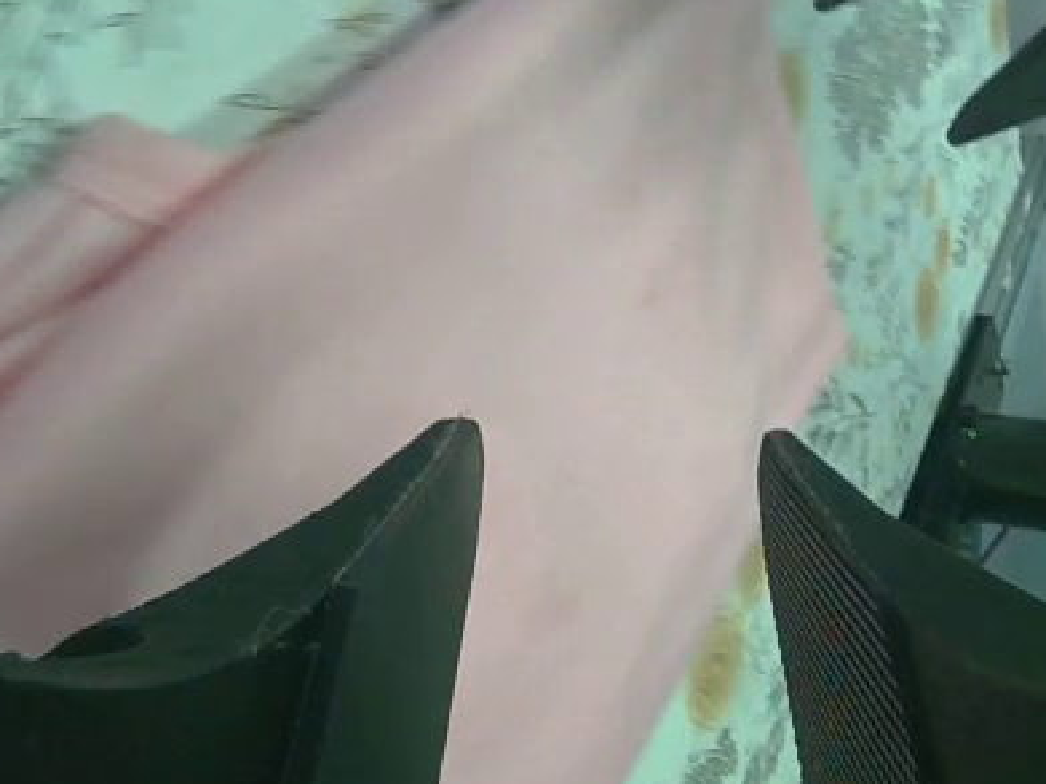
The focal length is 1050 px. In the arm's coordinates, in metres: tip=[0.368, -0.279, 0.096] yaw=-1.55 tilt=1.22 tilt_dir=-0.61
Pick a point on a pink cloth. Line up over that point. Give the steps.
Pink cloth: at (544, 231)
Going straight down, the gripper lands at: (302, 418)
Gap right in the image ≈ 0.068 m
Gap up in the image ≈ 0.037 m
Image right, in the arm's axes = (cos(yaw), sin(yaw)) = (cos(-1.55), sin(-1.55)) = (0.021, -1.000)
Image up, in the arm's axes = (-sin(yaw), cos(yaw)) = (1.000, 0.021)
Move = gap right × image right + gap up × image up = 0.068 × (0.021, -1.000) + 0.037 × (1.000, 0.021) = (0.038, -0.067) m
New position = tip + move = (0.368, -0.279) + (0.038, -0.067) = (0.406, -0.346) m
Length of the move = √(0.038² + (-0.067)²) = 0.077 m
Already lined up (within 0.02 m)? 0.077 ≥ 0.02, so no
